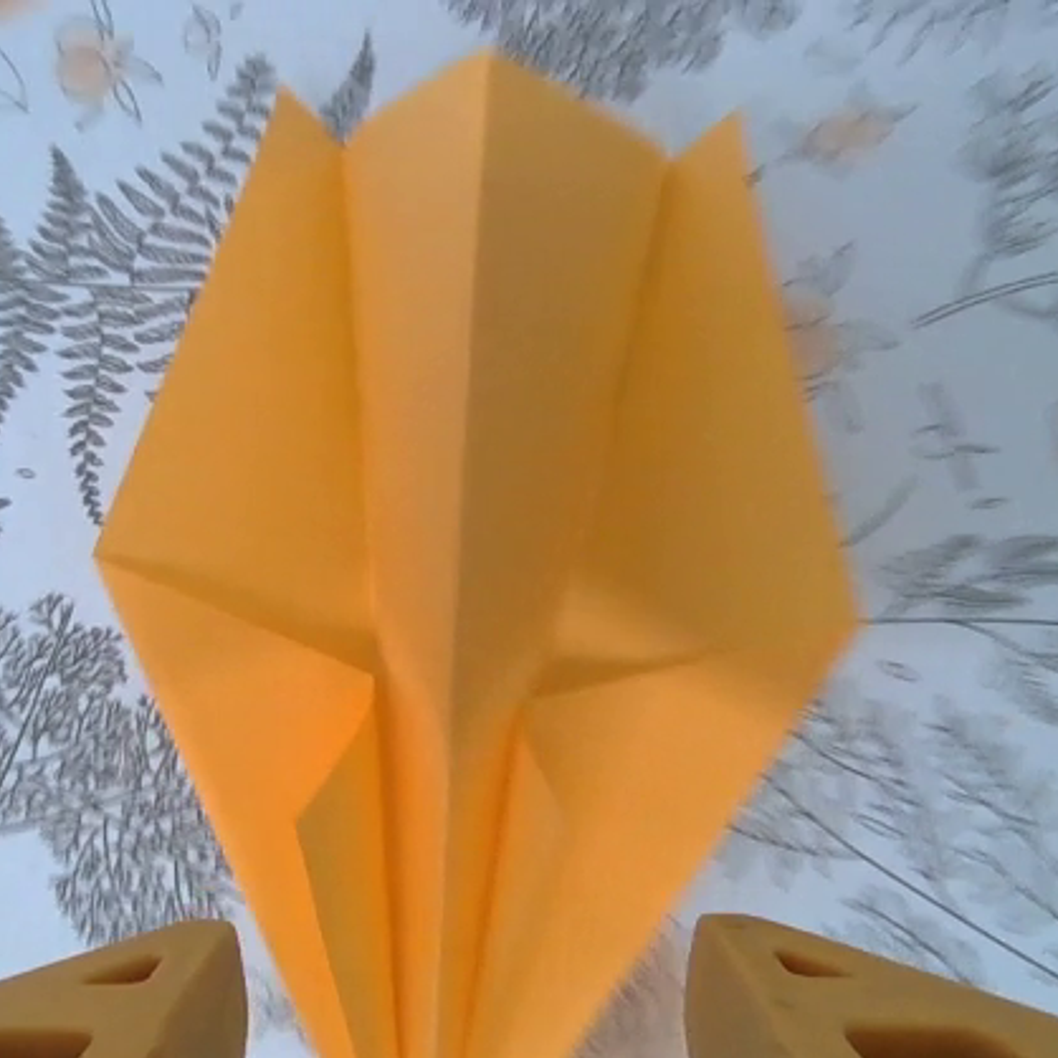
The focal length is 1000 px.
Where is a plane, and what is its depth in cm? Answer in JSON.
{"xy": [469, 583], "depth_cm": 15.8}
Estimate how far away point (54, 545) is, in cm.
19.4
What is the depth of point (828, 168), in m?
0.194
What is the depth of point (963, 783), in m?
0.182
